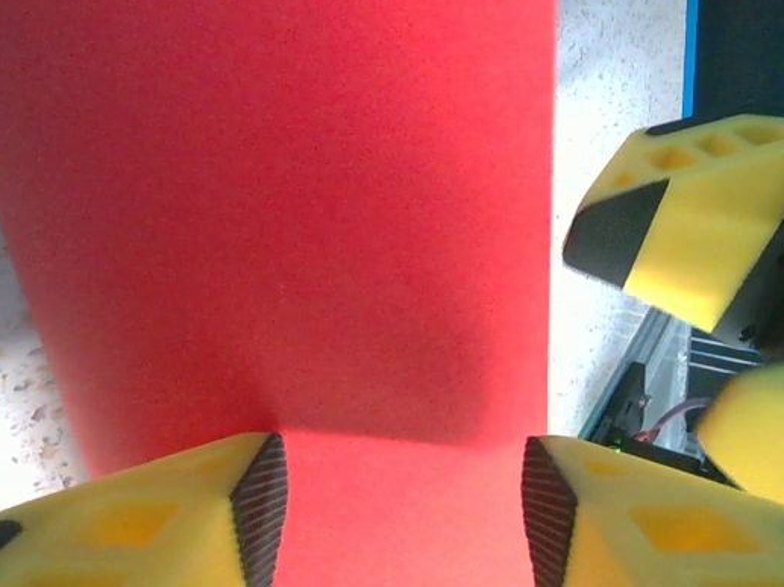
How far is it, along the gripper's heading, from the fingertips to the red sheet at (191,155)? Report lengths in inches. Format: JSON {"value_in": 0.4}
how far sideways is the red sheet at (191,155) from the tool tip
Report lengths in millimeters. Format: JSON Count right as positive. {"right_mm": -30}
